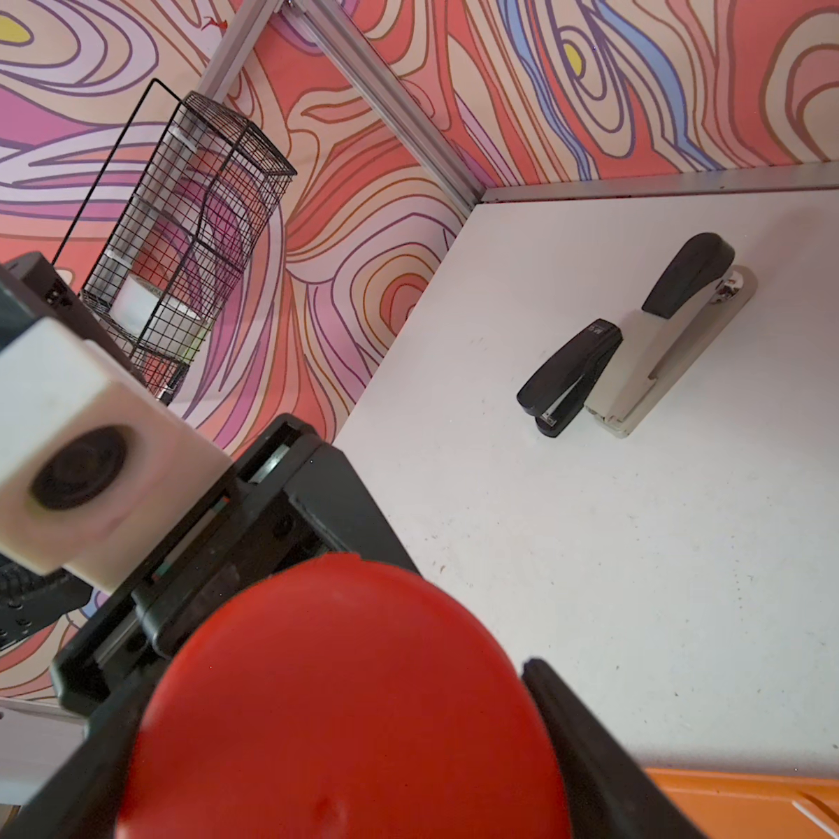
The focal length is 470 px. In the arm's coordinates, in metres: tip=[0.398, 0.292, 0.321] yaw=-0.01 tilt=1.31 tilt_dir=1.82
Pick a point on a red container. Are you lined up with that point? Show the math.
Red container: at (329, 706)
Where the gripper would land if lowered straight down: (357, 686)
Offset right in the image ≈ 0.011 m (as if seen from straight overhead; perspective puts the point's pixel left of the landing spot)
Offset up in the image ≈ -0.008 m
Image right, in the arm's axes = (cos(yaw), sin(yaw)) = (cos(-0.01), sin(-0.01)) = (1.000, -0.010)
Image up, in the arm's axes = (-sin(yaw), cos(yaw)) = (0.010, 1.000)
Move = offset right × image right + offset up × image up = 0.011 × (1.000, -0.010) + (-0.008) × (0.010, 1.000) = (0.011, -0.008) m
Goal = tip + move = (0.398, 0.292) + (0.011, -0.008) = (0.409, 0.284) m
Length of the move = √(0.011² + (-0.008)²) = 0.014 m
Lined up (within 0.02 m)? 0.014 < 0.02, so yes
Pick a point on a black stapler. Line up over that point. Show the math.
Black stapler: at (570, 376)
Where the gripper would land if lowered straight down: (357, 686)
Offset right in the image ≈ 0.010 m
Offset up in the image ≈ 0.279 m
Image right, in the arm's axes = (cos(yaw), sin(yaw)) = (cos(-0.01), sin(-0.01)) = (1.000, -0.010)
Image up, in the arm's axes = (-sin(yaw), cos(yaw)) = (0.010, 1.000)
Move = offset right × image right + offset up × image up = 0.010 × (1.000, -0.010) + 0.279 × (0.010, 1.000) = (0.013, 0.279) m
Goal = tip + move = (0.398, 0.292) + (0.013, 0.279) = (0.411, 0.571) m
Length of the move = √(0.013² + 0.279²) = 0.279 m
Lined up to begin with (within 0.02 m)? 0.279 ≥ 0.02, so no
